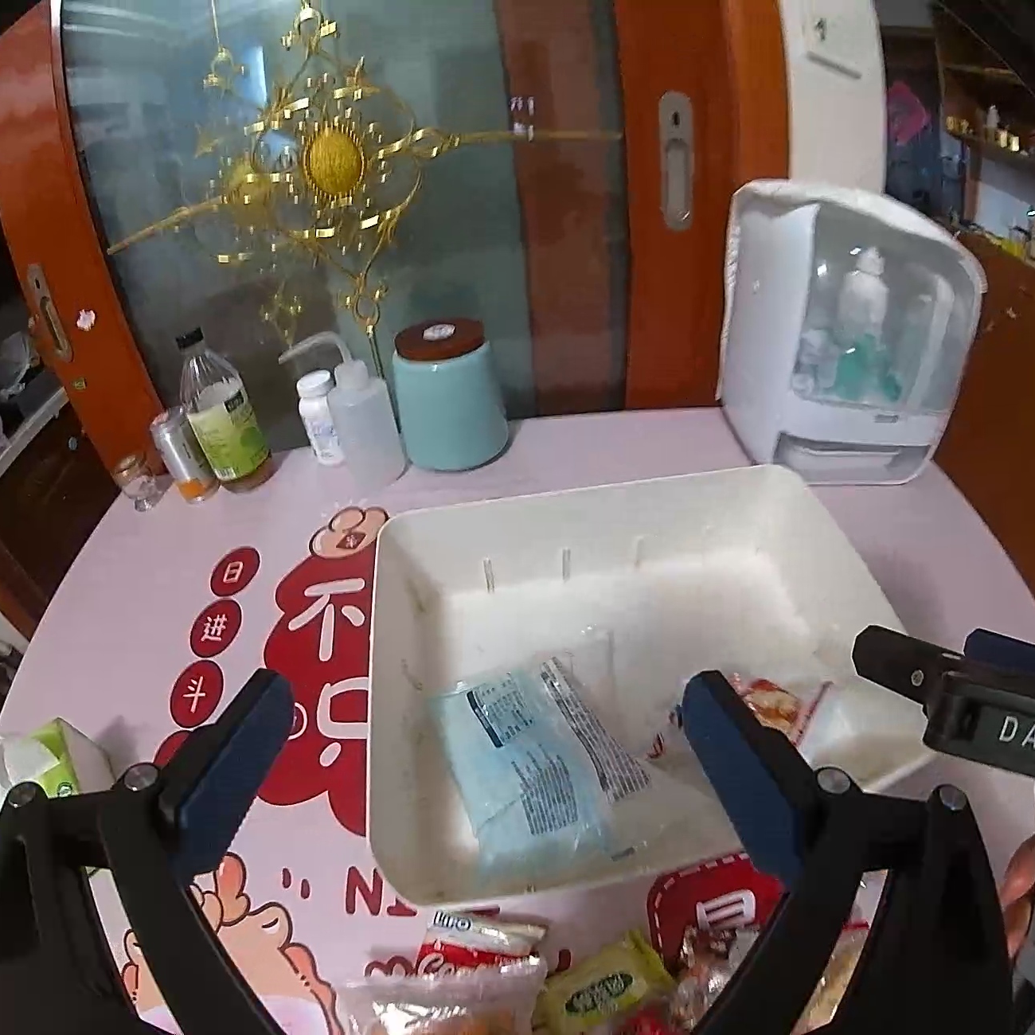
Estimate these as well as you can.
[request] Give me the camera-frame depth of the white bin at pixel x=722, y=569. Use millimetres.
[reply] It's 372 millimetres away.
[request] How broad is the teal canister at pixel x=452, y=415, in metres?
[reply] It measures about 0.100 metres.
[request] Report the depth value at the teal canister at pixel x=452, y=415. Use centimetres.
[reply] Estimated at 45.4 centimetres.
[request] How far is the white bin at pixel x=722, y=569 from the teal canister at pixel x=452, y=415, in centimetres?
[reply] Approximately 28.1 centimetres.
